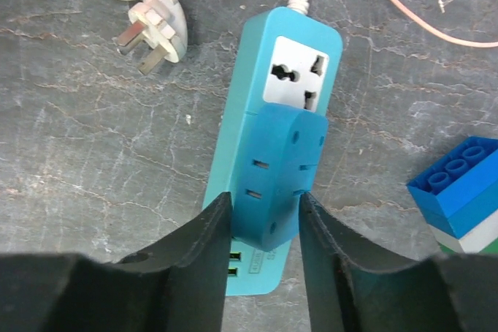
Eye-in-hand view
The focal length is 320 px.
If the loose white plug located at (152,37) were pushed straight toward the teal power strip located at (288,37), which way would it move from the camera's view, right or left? right
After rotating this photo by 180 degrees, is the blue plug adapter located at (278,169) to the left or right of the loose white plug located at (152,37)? left
